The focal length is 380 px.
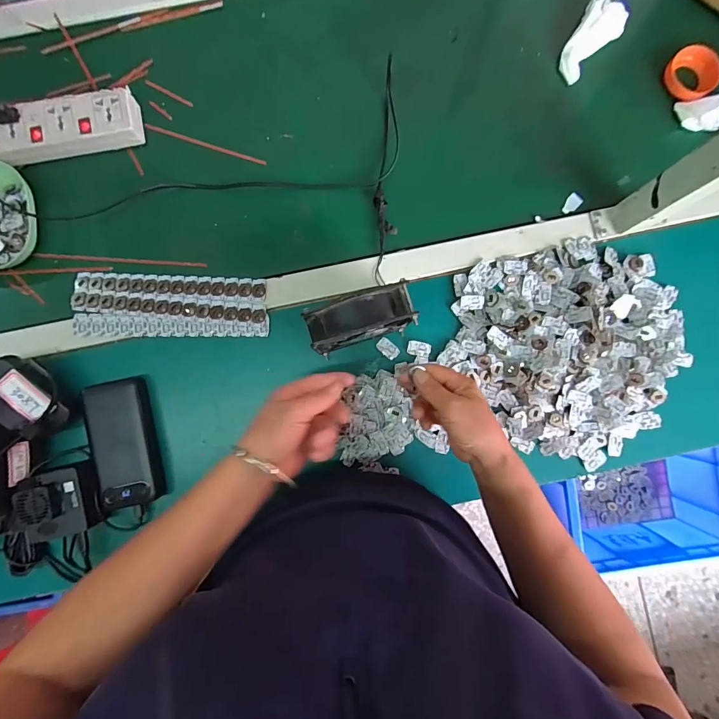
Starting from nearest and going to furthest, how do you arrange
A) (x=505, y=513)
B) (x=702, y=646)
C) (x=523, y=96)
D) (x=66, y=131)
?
(x=505, y=513) → (x=66, y=131) → (x=523, y=96) → (x=702, y=646)

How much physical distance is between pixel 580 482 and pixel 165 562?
0.773 metres

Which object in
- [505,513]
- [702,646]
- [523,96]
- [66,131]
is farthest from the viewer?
[702,646]

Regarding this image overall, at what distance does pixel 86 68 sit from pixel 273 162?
10.95 inches

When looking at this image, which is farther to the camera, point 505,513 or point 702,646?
point 702,646

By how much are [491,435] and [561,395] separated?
175mm

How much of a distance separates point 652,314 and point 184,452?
0.636 metres

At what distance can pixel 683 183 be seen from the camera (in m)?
0.397

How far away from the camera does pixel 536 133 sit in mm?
562

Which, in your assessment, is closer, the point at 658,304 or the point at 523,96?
the point at 658,304

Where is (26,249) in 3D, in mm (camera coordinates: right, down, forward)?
(-435, -144, 490)

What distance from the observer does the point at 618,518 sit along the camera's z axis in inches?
30.18

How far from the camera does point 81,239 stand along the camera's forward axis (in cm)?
49.1

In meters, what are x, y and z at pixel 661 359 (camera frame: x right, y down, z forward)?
(0.387, 0.000, 0.486)

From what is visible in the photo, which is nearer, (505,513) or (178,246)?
(505,513)

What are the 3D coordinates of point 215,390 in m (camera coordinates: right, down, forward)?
(-0.189, 0.041, 0.493)

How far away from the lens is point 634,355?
0.484m

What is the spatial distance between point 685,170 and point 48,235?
0.752 meters

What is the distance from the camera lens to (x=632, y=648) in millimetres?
300

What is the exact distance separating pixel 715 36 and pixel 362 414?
696 millimetres

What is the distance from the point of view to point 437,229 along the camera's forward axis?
67.1 centimetres

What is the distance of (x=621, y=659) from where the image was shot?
0.293 m

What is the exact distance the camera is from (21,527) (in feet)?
1.449
